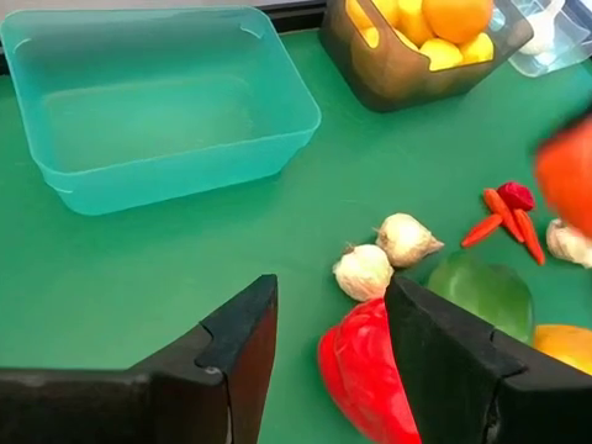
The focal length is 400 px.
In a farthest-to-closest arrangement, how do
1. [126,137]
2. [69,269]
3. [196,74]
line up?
[196,74] > [126,137] > [69,269]

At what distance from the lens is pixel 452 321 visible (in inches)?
3.11

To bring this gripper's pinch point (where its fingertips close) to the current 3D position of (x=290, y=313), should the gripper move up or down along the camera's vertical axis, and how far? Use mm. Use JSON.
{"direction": "down", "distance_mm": 46}

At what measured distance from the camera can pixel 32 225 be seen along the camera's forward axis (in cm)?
25.5

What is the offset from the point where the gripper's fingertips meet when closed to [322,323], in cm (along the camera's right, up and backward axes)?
(1.2, -5.4, -18.0)

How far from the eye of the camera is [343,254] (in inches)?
12.61

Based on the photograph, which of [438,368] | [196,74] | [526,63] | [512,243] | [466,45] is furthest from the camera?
[526,63]

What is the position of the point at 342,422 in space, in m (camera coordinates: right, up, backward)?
(0.031, -0.133, -0.264)

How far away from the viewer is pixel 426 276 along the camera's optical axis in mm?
337

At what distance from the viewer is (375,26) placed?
35.8 cm

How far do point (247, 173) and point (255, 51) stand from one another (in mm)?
112

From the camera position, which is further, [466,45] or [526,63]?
[526,63]

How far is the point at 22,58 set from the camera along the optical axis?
0.848ft

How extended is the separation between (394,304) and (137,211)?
23.6 cm

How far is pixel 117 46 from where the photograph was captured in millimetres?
296

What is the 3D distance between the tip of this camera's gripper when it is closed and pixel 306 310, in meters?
0.186

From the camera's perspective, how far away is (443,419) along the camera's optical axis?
0.234 feet

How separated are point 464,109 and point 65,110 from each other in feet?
1.323

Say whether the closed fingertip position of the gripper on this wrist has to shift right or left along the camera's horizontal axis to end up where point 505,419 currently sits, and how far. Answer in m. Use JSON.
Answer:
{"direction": "right", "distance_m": 0.022}

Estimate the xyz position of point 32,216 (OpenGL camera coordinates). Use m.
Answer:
(-0.174, 0.004, -0.257)

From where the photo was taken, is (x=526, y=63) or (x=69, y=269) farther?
(x=526, y=63)

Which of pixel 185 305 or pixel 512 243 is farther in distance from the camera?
pixel 512 243

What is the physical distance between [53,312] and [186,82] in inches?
8.35

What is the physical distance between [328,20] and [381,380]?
346 mm

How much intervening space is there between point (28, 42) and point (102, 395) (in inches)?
12.06

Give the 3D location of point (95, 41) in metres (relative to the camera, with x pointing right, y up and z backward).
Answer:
(-0.146, 0.131, -0.285)

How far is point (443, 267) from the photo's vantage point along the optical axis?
0.285m
